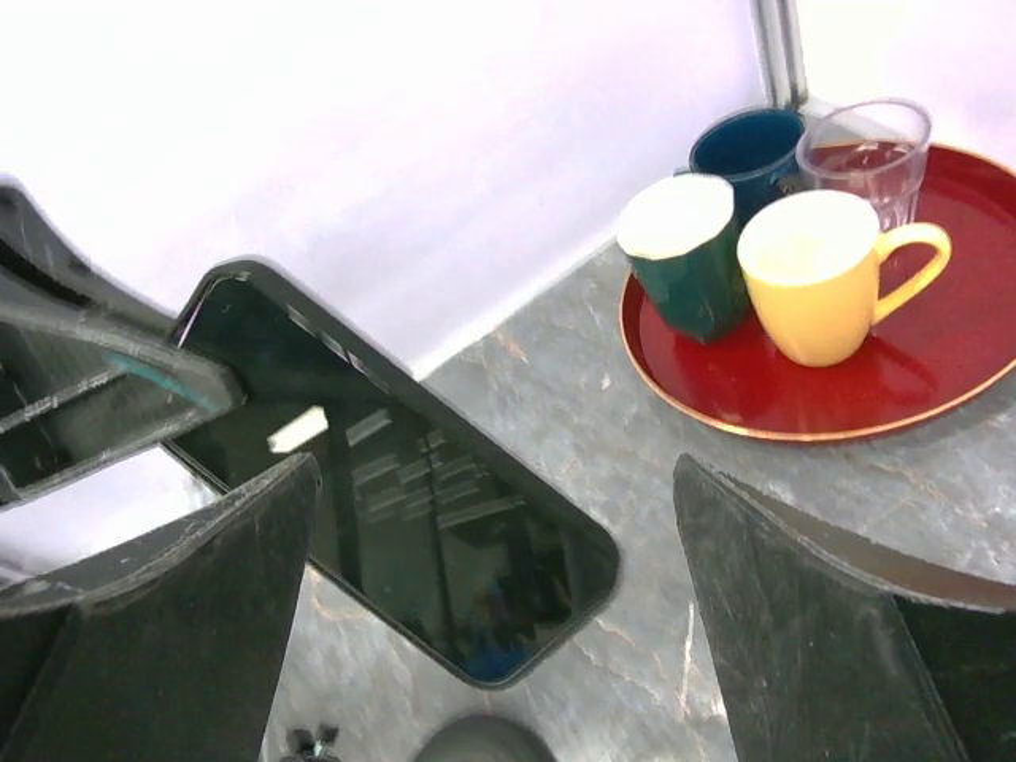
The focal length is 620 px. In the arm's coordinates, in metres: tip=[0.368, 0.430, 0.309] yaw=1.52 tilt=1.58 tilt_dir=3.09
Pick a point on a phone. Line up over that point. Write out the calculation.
Phone: at (438, 531)
Spot straight below the gripper: (550, 534)
Gap right in the image: about -0.033 m
Gap up in the image: about 0.005 m
Image right, in the arm's axes = (cos(yaw), sin(yaw)) = (cos(1.52), sin(1.52)) = (0.051, 0.999)
Image up, in the arm's axes = (-sin(yaw), cos(yaw)) = (-0.999, 0.051)
Move = gap right * image right + gap up * image up = -0.033 * (0.051, 0.999) + 0.005 * (-0.999, 0.051) = (-0.007, -0.033) m
Goal = tip + move = (0.368, 0.430) + (-0.007, -0.033) = (0.361, 0.397) m
Length of the move = sqrt((-0.007)^2 + (-0.033)^2) = 0.034 m
Lined up before moving (within 0.02 m)? 0.034 >= 0.02, so no
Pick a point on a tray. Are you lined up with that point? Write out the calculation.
Tray: at (940, 350)
Spot straight below the gripper: (550, 534)
Gap right in the image: about 0.203 m
Gap up in the image: about 0.204 m
Image right, in the arm's axes = (cos(yaw), sin(yaw)) = (cos(1.52), sin(1.52)) = (0.051, 0.999)
Image up, in the arm's axes = (-sin(yaw), cos(yaw)) = (-0.999, 0.051)
Move = gap right * image right + gap up * image up = 0.203 * (0.051, 0.999) + 0.204 * (-0.999, 0.051) = (-0.193, 0.213) m
Goal = tip + move = (0.368, 0.430) + (-0.193, 0.213) = (0.175, 0.643) m
Length of the move = sqrt((-0.193)^2 + 0.213^2) = 0.287 m
Lined up (within 0.02 m)? 0.287 >= 0.02, so no
